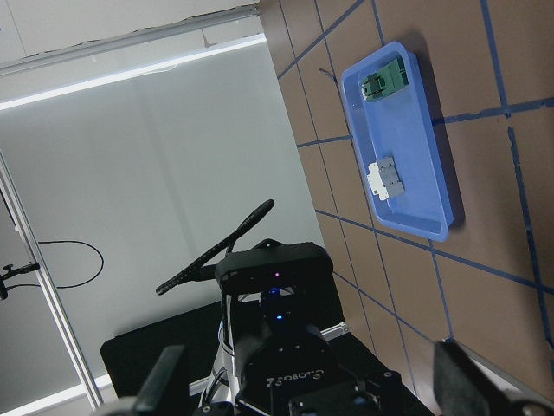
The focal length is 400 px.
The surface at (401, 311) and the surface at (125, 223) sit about 181.5 cm from each other.
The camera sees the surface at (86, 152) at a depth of 228.1 cm.
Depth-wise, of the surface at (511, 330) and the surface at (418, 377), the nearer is the surface at (511, 330).
